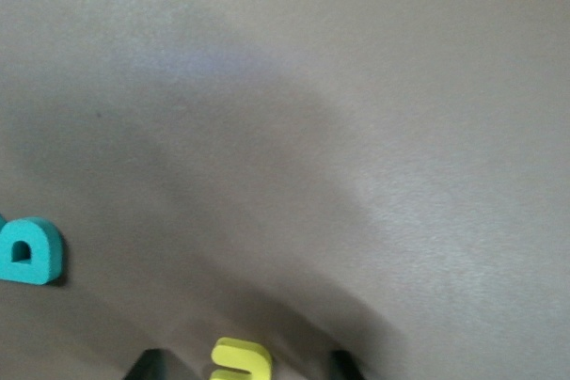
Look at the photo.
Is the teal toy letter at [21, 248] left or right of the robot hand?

left

